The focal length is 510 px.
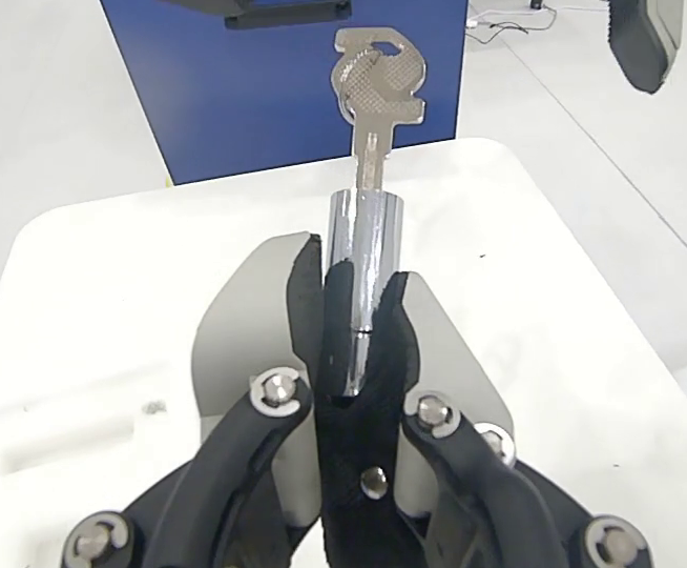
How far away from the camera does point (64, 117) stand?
6.329ft

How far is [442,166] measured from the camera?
609 mm

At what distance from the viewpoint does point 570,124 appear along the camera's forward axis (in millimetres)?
1692

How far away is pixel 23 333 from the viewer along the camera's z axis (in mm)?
484

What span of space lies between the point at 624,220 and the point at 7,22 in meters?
3.065

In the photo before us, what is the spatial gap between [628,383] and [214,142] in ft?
1.827

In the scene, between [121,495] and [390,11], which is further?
[390,11]

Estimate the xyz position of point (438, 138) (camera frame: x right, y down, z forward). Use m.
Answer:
(0.129, -0.197, 0.677)

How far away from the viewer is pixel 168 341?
1.531ft

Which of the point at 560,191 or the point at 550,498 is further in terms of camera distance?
the point at 560,191

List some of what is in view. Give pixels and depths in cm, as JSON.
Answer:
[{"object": "lock", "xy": [365, 234], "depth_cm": 12.2}]

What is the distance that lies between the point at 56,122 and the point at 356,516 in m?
2.213

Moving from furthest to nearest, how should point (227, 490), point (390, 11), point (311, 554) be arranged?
point (390, 11) > point (311, 554) > point (227, 490)

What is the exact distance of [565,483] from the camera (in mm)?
351

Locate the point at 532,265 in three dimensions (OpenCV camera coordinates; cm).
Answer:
(18.7, -1.8, 49.3)

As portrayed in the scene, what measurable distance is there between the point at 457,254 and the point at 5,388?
17.18 inches

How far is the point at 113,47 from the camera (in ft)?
7.473

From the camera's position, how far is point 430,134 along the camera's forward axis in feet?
2.212
